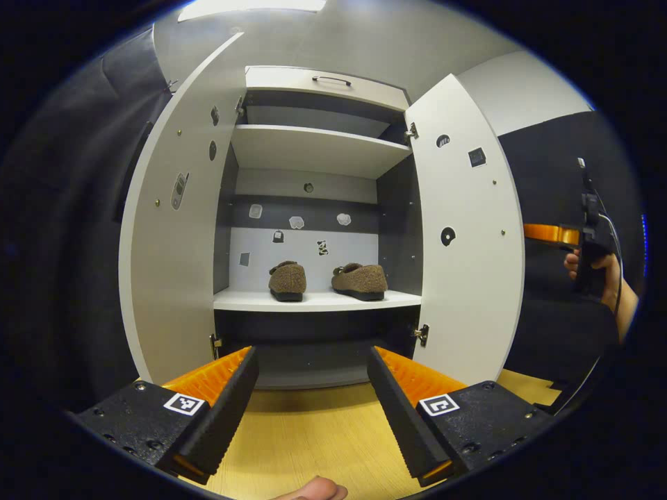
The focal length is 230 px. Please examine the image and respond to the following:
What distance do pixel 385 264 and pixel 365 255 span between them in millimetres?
75

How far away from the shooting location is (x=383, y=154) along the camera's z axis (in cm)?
54.1

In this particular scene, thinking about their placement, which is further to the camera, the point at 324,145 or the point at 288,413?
the point at 324,145

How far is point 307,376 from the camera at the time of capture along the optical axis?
15.73 inches

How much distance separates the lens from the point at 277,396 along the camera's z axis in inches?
17.25

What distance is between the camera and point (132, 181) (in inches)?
4.68

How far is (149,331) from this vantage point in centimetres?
13.1

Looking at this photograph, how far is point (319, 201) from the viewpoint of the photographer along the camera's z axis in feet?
2.224

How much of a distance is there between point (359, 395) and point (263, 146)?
78.5 cm

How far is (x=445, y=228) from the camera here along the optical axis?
0.400 meters

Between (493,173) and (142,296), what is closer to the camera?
(142,296)

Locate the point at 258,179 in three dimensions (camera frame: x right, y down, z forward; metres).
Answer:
(-0.227, -0.250, 0.628)

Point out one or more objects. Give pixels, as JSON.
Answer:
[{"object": "handle", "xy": [333, 78]}, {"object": "wooden floor", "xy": [315, 444]}]

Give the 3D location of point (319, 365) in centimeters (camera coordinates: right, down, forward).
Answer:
(-2.6, 30.8, 45.7)

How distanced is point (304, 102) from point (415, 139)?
1.026 ft

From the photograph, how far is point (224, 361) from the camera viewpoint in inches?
4.21

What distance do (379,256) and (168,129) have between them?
670 millimetres

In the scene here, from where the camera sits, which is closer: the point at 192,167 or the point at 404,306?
the point at 192,167
